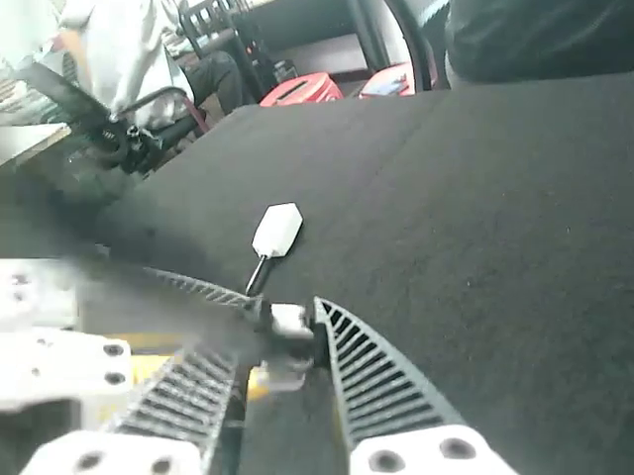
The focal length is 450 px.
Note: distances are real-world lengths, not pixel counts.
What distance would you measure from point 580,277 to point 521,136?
0.144 meters

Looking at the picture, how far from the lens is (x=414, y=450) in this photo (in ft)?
0.245

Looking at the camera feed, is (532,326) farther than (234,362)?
Yes

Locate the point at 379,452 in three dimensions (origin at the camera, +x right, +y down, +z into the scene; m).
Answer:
(0.011, 0.037, 0.075)

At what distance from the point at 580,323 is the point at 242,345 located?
187mm

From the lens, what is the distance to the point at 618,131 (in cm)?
30.4

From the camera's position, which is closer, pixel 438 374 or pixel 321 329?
pixel 321 329

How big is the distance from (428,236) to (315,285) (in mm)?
84

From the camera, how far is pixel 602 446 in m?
0.178

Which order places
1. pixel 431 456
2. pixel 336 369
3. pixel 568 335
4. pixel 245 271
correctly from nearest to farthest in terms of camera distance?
1. pixel 431 456
2. pixel 336 369
3. pixel 568 335
4. pixel 245 271

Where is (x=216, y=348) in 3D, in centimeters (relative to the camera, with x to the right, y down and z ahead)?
(-2.1, 2.6, 9.9)

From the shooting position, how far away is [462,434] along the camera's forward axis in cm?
7.7

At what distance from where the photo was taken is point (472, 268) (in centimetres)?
26.8

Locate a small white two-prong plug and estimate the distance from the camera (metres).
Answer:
(286, 323), 0.123 metres

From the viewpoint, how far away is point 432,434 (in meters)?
0.078

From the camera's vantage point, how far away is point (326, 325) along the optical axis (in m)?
0.111

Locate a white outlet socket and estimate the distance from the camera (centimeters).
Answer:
(277,230), 35.8 centimeters

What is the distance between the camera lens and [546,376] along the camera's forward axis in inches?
8.15

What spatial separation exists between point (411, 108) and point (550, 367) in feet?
0.985
